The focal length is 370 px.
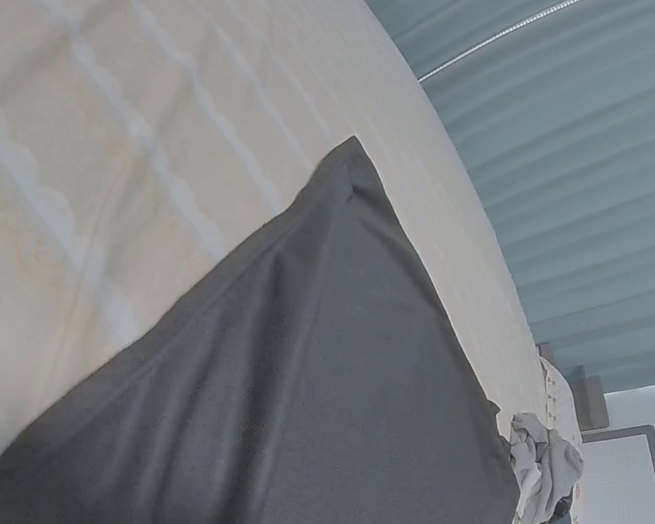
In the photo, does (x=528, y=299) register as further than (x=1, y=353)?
Yes

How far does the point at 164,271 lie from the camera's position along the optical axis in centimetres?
16.8

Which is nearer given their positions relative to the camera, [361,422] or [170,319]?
[170,319]

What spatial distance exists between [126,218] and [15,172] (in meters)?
0.056

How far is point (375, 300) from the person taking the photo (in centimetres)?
32.3

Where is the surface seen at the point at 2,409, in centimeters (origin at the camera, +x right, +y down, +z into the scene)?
(-11.3, 4.6, 8.8)

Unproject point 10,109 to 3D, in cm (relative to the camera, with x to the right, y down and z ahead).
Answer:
(-13.9, -8.2, 13.2)

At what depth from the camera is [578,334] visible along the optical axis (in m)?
1.677

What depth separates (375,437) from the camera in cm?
25.9

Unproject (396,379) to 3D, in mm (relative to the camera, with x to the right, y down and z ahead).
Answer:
(63, 99, 312)

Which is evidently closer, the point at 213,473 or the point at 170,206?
the point at 213,473

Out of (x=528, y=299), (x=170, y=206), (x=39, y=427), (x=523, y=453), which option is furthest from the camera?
(x=528, y=299)

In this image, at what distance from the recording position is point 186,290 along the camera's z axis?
0.174m

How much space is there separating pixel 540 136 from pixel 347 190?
4.786 feet

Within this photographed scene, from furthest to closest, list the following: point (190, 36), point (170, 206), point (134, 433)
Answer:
point (190, 36) → point (170, 206) → point (134, 433)

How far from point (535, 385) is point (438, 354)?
95.0 centimetres

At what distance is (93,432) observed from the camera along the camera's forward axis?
10.6 centimetres

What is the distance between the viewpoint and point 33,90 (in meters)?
0.144

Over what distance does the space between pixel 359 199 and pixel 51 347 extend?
1.007 ft

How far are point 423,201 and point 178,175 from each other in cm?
45.9

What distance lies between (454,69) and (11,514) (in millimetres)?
1756

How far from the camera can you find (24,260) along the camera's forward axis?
0.115 m

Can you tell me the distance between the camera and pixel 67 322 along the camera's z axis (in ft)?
0.395
